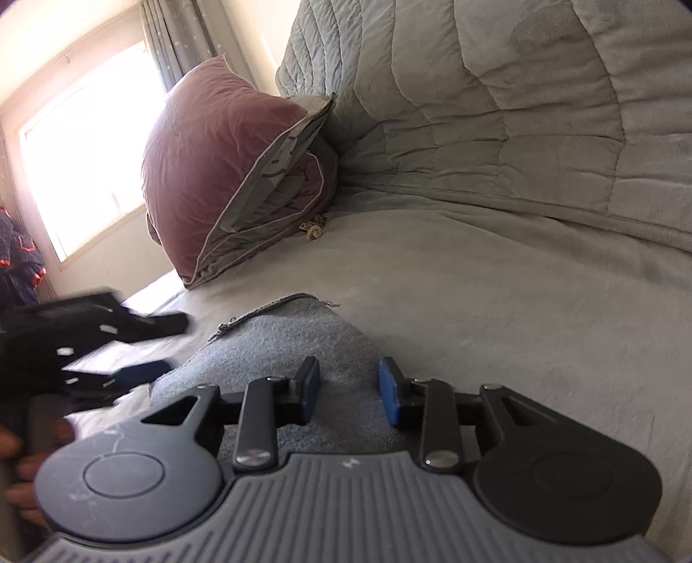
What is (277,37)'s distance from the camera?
3.875ft

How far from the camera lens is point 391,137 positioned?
51.1 cm

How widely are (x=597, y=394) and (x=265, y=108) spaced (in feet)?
2.015

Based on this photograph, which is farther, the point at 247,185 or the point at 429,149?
the point at 247,185

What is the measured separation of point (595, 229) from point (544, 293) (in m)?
0.086

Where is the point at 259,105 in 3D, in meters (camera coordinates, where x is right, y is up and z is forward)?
(-0.168, 0.340, 0.516)

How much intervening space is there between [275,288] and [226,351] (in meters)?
0.235

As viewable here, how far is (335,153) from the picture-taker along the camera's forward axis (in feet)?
2.580

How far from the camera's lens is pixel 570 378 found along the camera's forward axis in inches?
4.66

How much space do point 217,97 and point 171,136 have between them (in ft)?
0.426

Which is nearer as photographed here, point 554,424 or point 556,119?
point 554,424

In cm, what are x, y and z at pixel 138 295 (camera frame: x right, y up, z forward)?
(-84.6, -3.2, 109.1)

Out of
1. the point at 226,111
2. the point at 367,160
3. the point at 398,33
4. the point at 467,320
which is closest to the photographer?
the point at 467,320

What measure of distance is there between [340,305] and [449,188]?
23.0 cm

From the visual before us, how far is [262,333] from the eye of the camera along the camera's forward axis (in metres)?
0.187

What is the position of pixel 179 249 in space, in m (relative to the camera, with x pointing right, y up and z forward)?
(-0.368, 0.083, 0.624)

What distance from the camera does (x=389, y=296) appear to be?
26.2cm

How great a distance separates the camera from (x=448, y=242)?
11.46 inches

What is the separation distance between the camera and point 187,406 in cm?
7.7

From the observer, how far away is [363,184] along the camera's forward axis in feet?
2.274

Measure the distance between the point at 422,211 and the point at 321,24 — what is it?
2.203 feet

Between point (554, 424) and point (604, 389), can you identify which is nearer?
point (554, 424)

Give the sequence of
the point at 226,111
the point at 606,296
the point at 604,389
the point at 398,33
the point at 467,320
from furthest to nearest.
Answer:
the point at 226,111 > the point at 398,33 > the point at 467,320 > the point at 606,296 > the point at 604,389
